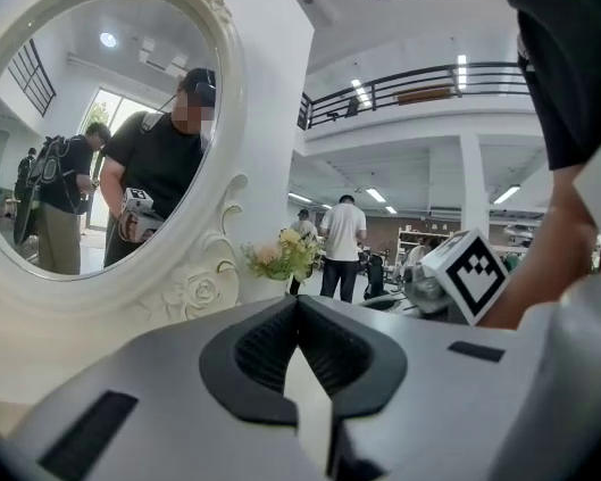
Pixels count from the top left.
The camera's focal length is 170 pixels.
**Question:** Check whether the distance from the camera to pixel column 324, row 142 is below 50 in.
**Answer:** no

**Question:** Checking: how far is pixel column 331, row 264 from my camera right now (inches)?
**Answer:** 77.3 in

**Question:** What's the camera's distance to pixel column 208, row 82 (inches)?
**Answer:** 8.9 in

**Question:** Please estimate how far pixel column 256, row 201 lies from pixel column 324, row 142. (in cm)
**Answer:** 277.5 cm

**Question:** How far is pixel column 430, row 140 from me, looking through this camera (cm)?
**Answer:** 166.2 cm

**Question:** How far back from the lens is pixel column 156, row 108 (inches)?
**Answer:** 7.5 in

